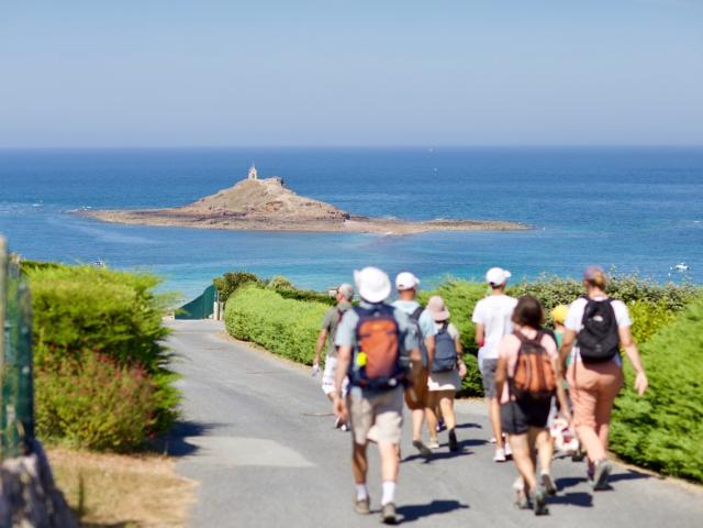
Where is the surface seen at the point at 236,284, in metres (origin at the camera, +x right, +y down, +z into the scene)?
(-4.38, 0.77, 42.00)

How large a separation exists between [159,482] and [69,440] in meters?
1.21

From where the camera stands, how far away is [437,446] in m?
11.7

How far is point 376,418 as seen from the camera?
838 cm

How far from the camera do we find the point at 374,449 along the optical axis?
11.8 m

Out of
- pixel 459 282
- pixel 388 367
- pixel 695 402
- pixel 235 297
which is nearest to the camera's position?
pixel 388 367

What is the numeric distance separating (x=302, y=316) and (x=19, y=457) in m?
16.9

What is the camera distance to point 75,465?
9297mm

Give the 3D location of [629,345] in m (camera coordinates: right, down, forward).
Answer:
(2.39, 0.70, 9.44)

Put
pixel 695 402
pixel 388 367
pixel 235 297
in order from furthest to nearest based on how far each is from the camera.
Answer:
pixel 235 297 → pixel 695 402 → pixel 388 367

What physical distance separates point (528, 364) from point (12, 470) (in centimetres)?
399

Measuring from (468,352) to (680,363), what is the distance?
6.31 m

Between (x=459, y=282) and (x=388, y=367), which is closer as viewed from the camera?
(x=388, y=367)

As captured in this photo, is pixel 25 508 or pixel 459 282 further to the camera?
pixel 459 282

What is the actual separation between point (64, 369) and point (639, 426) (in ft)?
18.5

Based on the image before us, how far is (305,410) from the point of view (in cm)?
1489

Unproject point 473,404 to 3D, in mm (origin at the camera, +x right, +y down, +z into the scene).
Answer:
(1771, 2025, 15930)

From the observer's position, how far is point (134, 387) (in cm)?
1011

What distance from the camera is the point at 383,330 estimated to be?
26.6 ft

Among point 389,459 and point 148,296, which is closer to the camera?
point 389,459

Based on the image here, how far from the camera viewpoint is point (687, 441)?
10219 millimetres

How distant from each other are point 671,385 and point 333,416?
509cm

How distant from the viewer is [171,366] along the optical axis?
66.9 feet
